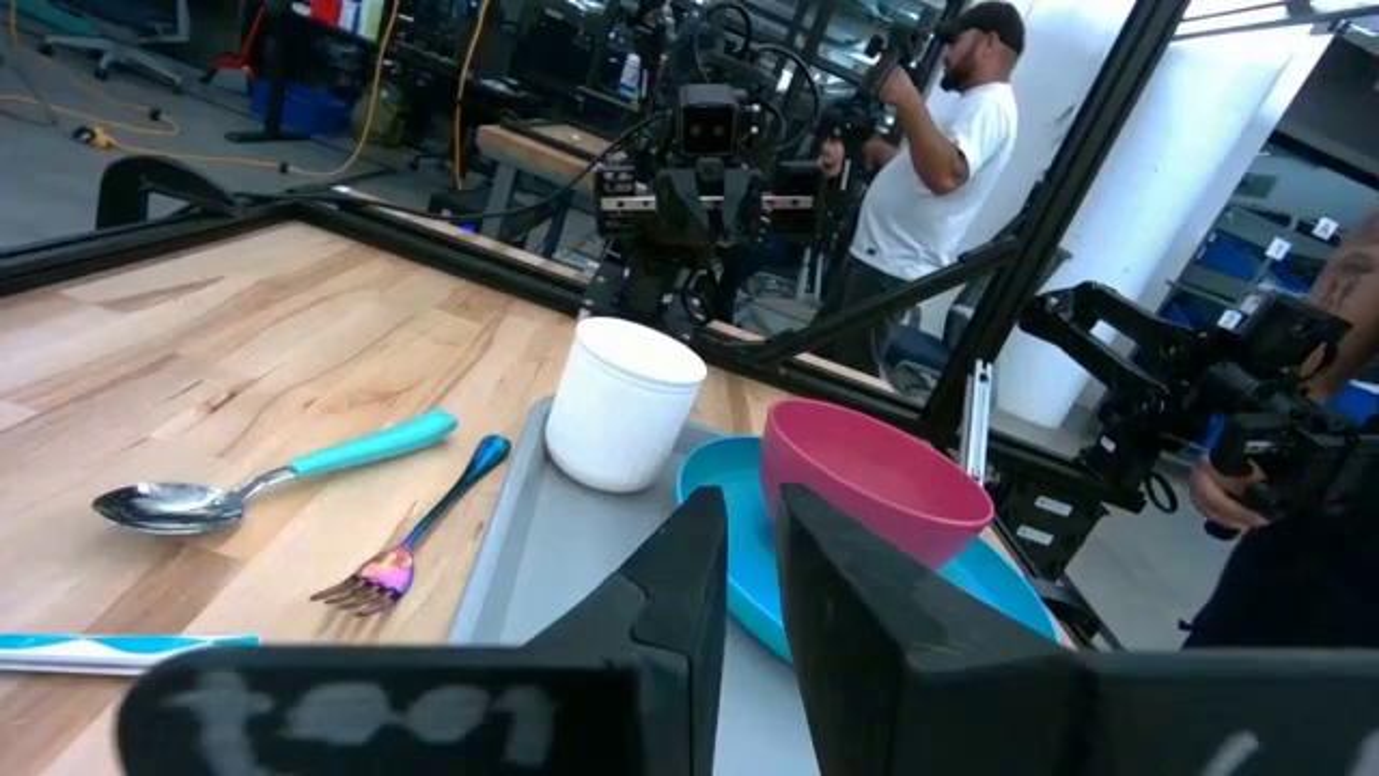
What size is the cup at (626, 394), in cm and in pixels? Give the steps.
Real span: about 11.3 cm
Endpoints: (595, 488), (648, 329)
Apparent span = sqrt((648 - 595)^2 + (488 - 329)^2) = 168 px
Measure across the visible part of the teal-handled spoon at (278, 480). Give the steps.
Real span: about 17.5 cm
Endpoints: (115, 522), (441, 440)
Apparent span = sqrt((441 - 115)^2 + (522 - 440)^2) = 336 px
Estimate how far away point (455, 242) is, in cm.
77.7
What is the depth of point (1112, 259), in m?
3.846
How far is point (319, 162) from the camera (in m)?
3.595
